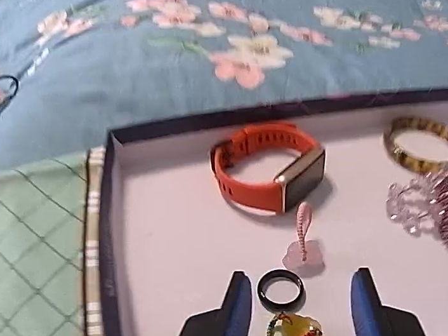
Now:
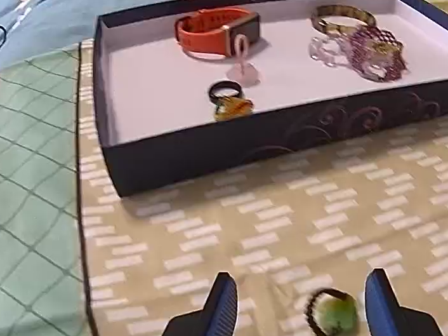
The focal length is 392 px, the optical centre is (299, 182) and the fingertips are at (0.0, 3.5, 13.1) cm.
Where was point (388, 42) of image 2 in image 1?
out of view
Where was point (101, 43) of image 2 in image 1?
[114, 167]
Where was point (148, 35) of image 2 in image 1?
[176, 155]
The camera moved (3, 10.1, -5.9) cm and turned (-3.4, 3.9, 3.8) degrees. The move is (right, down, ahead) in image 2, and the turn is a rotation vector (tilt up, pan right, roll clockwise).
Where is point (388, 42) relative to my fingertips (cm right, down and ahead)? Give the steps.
In image 1: out of view, so can't triangulate
Estimated depth ≈ 30.0 cm
Right of the camera ≈ 7.2 cm
Down from the camera ≈ -11.3 cm
Offset = (right, down, depth) - fingertips = (7.2, -11.3, 30.0) - (0.0, 3.5, 13.1) = (7.2, -14.8, 16.9) cm
If I closed now, would that point be between the fingertips? no
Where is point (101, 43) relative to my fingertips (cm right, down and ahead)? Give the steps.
In image 1: (114, 167)
Lens distortion: too large to triangulate
Estimated depth ≈ 27.2 cm
Right of the camera ≈ -15.9 cm
Down from the camera ≈ -11.1 cm
Offset = (right, down, depth) - fingertips = (-15.9, -11.1, 27.2) - (0.0, 3.5, 13.1) = (-15.9, -14.6, 14.1) cm
If I closed now, would that point be between the fingertips? no
